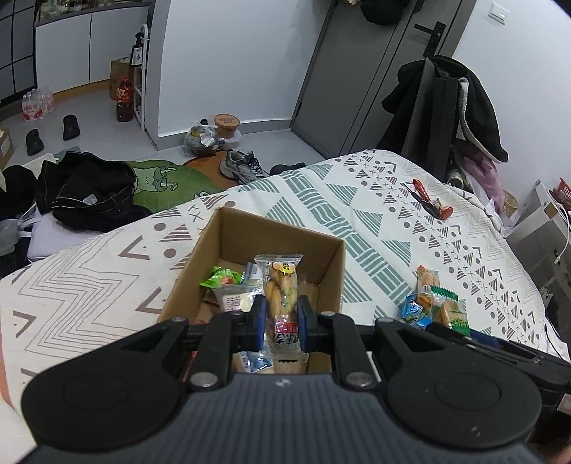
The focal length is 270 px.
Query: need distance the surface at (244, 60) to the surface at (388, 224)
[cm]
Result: 115.1 centimeters
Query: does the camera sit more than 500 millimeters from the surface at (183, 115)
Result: Yes
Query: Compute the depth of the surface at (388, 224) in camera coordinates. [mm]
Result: 502 millimeters
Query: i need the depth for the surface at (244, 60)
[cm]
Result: 112.7 centimeters
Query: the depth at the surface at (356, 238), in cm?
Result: 44.8 centimeters
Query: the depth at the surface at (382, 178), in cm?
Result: 60.6 centimeters
